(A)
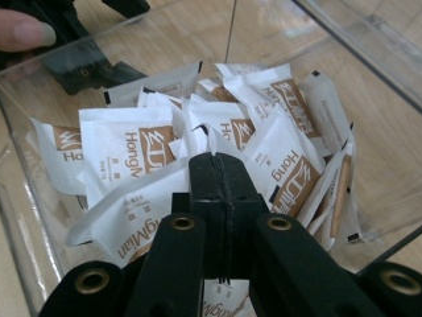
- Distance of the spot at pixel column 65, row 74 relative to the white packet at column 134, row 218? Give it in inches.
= 3.7
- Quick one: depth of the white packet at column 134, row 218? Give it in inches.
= 4.9
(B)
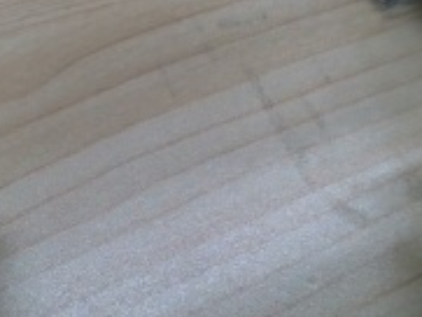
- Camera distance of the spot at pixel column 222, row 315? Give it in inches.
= 4.1
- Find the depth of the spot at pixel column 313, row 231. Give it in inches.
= 4.5
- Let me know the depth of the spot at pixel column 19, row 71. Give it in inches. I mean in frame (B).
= 4.8
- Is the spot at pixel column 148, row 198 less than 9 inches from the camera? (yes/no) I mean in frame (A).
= Yes.
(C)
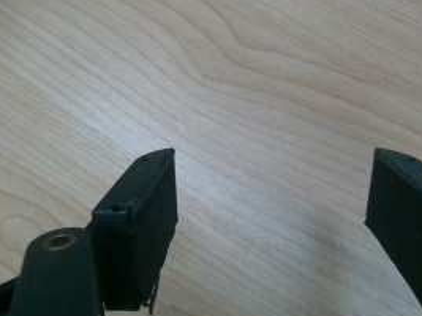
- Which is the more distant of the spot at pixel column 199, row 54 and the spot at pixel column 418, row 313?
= spot at pixel column 199, row 54
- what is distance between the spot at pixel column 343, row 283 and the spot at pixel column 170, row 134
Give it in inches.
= 3.5
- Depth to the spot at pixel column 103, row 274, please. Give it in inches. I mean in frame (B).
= 4.1
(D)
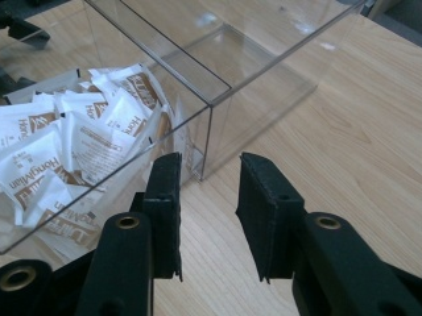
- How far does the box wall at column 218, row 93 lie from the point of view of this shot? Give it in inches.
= 7.5
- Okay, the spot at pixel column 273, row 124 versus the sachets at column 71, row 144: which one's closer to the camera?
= sachets at column 71, row 144
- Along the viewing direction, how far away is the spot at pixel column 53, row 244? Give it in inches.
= 7.5
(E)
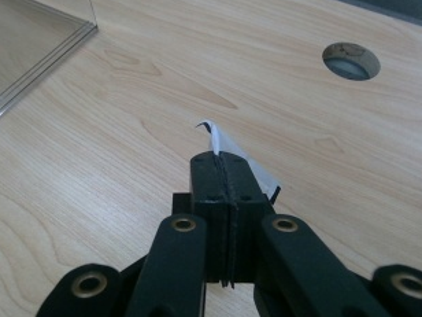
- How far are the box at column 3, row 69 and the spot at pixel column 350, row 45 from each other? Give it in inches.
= 12.4
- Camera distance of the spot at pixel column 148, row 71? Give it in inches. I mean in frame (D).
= 8.9
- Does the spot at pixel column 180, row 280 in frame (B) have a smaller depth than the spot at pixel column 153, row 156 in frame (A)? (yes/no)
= Yes.
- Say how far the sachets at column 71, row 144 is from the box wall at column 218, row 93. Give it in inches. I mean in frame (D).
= 4.3
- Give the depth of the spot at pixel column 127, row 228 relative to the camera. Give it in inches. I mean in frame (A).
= 4.7
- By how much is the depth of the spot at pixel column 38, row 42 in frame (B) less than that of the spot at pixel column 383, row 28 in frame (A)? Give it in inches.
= 6.8
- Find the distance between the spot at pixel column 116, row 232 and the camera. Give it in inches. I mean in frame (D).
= 2.5
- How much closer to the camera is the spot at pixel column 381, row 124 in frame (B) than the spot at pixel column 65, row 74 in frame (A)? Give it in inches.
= 1.0
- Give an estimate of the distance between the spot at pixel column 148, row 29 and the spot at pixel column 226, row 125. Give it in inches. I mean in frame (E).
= 5.2
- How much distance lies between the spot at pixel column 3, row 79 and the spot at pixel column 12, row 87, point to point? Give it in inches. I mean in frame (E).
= 0.7
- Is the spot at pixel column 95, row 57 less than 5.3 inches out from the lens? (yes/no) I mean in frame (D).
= No.
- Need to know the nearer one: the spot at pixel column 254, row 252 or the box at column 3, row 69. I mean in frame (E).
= spot at pixel column 254, row 252
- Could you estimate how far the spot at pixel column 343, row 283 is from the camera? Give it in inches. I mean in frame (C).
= 4.7
